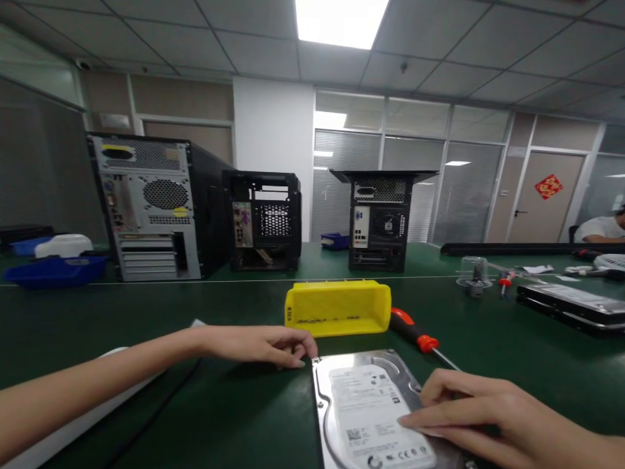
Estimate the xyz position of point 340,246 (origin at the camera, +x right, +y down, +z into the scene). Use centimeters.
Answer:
(12.4, 6.8, 98.7)

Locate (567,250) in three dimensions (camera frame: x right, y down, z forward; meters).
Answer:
(1.234, 0.100, 0.962)

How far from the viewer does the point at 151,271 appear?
25.12 inches

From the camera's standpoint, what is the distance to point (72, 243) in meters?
0.878

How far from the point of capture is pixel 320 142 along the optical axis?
360.3cm

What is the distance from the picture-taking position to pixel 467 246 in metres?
0.889

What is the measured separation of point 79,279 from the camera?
612 millimetres

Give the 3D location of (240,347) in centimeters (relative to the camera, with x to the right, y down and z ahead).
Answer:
(-6.7, 14.5, 23.7)

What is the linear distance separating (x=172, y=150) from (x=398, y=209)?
55.5 centimetres

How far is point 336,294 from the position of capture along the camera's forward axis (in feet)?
1.213

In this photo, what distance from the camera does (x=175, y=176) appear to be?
0.586 meters

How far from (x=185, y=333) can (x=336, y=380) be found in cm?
15.6

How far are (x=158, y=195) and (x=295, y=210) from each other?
0.306 metres

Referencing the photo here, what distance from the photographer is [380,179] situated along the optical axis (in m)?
0.628

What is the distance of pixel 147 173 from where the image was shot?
0.585 m
